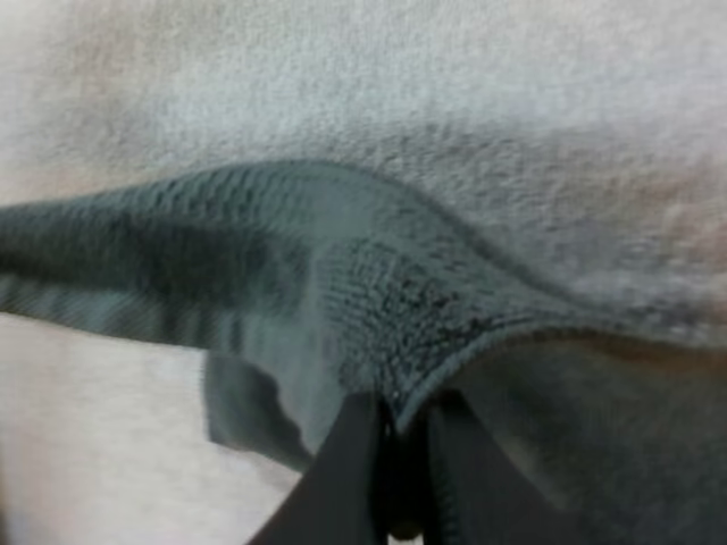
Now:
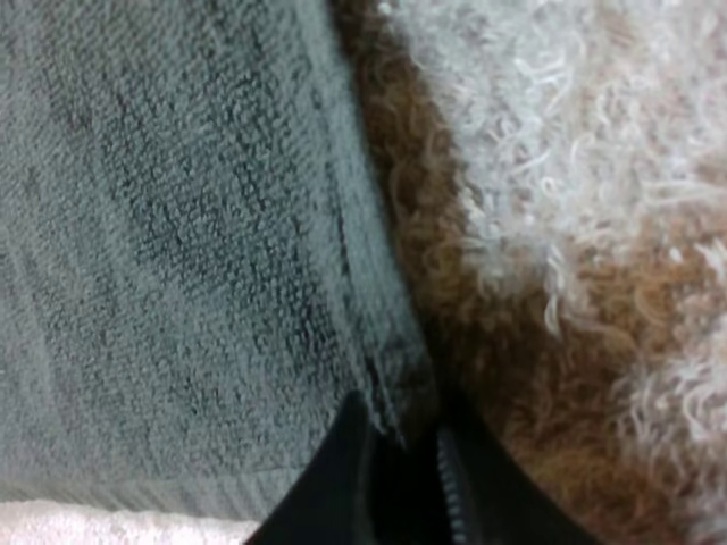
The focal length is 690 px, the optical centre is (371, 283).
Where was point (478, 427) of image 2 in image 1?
on the gripper
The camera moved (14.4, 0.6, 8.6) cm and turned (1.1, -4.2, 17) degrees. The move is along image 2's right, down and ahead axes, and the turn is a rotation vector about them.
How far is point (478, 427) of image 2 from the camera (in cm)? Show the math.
In image 1: it moves with the camera, so can't triangulate
Depth ≈ 8.6 cm
